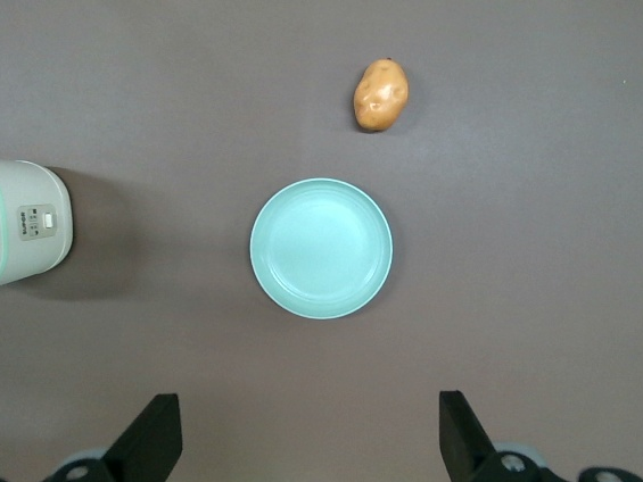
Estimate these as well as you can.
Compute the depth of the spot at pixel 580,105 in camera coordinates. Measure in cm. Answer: It's roughly 58.7 centimeters from the lens.
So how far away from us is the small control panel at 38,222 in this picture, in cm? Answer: It's about 56.8 centimeters away.
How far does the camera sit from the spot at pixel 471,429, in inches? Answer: 4.3 inches from the camera.
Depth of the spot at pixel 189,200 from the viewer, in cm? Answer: About 64.5 centimeters from the camera.
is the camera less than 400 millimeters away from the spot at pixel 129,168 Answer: no
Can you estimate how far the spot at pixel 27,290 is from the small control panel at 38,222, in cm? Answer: I'd say 17.1 centimeters.
